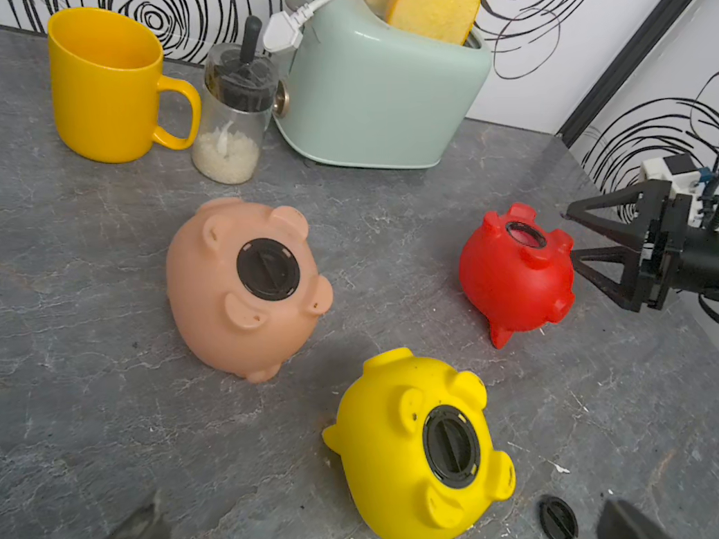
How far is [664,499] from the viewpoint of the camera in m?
0.46

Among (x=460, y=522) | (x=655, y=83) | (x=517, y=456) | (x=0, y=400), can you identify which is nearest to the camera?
(x=460, y=522)

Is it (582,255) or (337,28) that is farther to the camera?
(582,255)

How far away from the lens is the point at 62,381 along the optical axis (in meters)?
0.32

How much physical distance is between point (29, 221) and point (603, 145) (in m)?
0.90

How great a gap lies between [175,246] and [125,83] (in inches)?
5.84

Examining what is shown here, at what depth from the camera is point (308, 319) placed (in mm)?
319

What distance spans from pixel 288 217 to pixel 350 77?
0.20 meters

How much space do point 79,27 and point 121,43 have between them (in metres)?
0.03

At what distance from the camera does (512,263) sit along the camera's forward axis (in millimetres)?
435

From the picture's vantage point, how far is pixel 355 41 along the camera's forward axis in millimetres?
436

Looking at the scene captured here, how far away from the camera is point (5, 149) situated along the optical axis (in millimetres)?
406

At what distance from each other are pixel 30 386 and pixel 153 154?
23.3cm

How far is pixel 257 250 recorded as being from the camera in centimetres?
31.8

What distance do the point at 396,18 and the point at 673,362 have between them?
0.53 metres

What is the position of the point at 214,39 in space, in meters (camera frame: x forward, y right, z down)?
(0.605, -0.186, -0.280)

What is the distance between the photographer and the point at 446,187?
2.066ft

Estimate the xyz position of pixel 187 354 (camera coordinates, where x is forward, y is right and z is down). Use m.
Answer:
(0.361, -0.129, 0.060)

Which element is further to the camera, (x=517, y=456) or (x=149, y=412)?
(x=517, y=456)

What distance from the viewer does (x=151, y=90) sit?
0.40m

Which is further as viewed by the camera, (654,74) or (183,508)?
(654,74)

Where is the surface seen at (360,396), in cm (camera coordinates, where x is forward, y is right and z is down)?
(30.7, 0.1, 7.7)

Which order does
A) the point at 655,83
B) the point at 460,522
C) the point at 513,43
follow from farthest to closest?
the point at 655,83, the point at 513,43, the point at 460,522
